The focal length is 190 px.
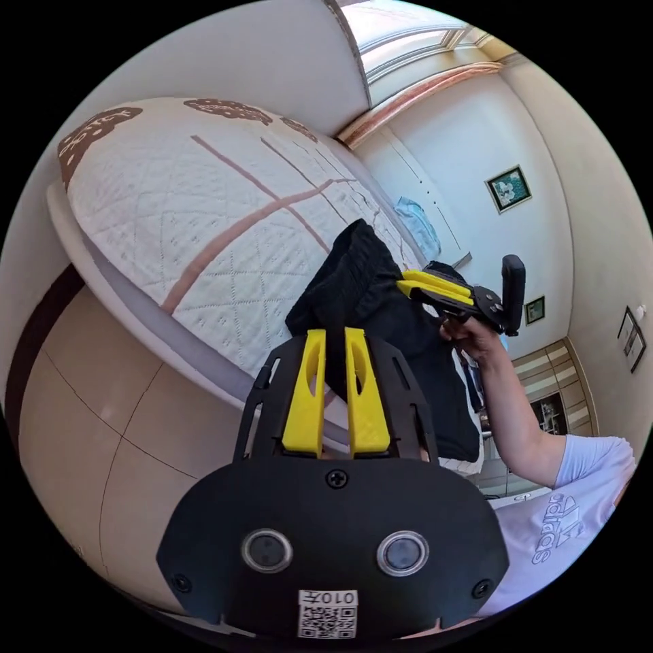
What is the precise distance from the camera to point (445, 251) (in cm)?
249.9

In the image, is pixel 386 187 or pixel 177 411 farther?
pixel 386 187

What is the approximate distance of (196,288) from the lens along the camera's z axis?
0.17m

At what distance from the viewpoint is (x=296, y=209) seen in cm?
28.1

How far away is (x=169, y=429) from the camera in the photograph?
54.9cm

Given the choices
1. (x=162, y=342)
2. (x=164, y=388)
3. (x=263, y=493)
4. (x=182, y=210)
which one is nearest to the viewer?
(x=263, y=493)

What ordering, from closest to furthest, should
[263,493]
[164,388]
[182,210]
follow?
1. [263,493]
2. [182,210]
3. [164,388]

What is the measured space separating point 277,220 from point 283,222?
0.01 meters

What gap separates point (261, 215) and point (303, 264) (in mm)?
91

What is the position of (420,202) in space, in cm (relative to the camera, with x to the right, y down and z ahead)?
(128.7, -182.3, 211.3)

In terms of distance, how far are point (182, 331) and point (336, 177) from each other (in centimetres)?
77.4

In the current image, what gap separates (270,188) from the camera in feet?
0.84

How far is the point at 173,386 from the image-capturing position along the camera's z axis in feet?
2.04

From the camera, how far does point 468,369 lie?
117.9cm

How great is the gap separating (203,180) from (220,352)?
0.23 meters

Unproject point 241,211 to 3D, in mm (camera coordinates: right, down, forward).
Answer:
(-111, -156, 201)

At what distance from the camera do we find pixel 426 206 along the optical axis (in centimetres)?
212.7

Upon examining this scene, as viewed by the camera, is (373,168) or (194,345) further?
(373,168)

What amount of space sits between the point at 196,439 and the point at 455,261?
3640 mm

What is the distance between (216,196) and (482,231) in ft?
11.38

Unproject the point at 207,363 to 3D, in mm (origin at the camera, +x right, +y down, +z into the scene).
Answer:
(-145, 37, 201)

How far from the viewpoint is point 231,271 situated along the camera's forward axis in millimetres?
183

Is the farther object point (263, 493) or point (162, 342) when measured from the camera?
point (162, 342)
